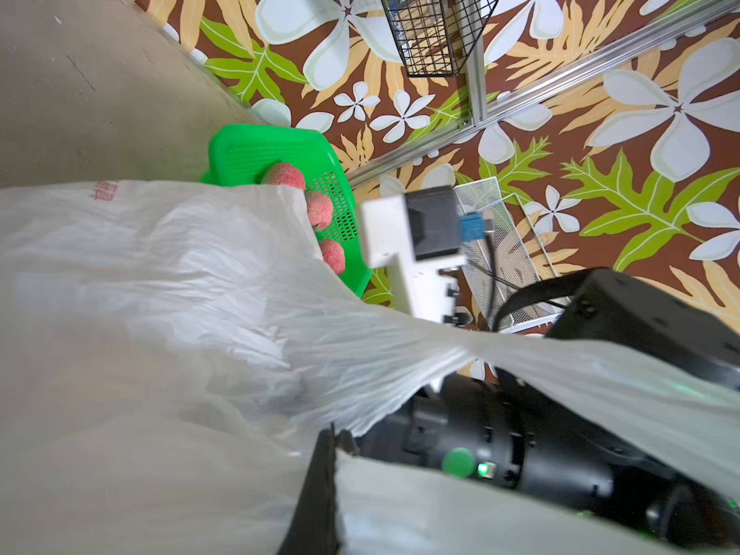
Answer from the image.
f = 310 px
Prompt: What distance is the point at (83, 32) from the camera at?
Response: 28.1 cm

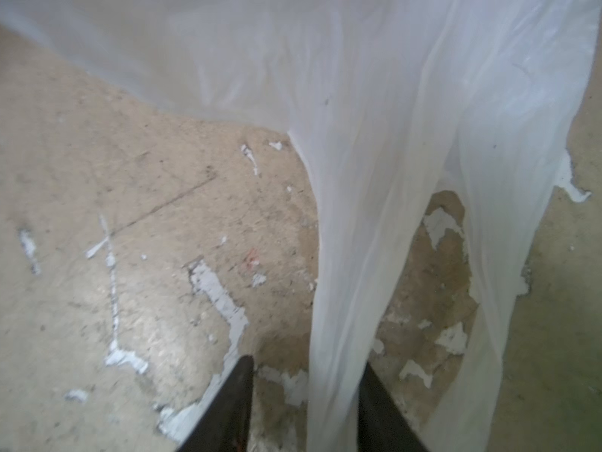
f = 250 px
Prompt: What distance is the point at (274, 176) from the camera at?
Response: 10.9 cm

